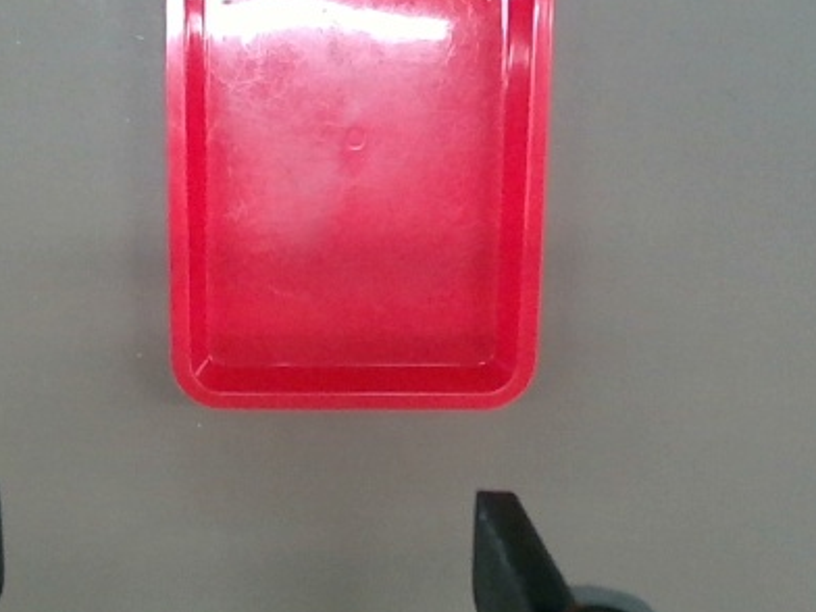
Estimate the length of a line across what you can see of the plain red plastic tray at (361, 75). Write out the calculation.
Physical size ≈ 26.1 cm
Opposite edges: (169, 172), (542, 172)
Apparent size = 542 − 169 = 373 px
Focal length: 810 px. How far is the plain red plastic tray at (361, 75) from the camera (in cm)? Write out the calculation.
Distance = focal length × physical size ÷ apparent size = 810 × 26.1 ÷ 373 = 56.7 cm
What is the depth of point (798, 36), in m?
0.580
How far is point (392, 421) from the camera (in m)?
0.622
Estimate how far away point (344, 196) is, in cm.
59.5
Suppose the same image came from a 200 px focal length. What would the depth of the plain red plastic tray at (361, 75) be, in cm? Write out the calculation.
Distance = focal length × physical size ÷ apparent size = 200 × 26.1 ÷ 373 = 14.0 cm
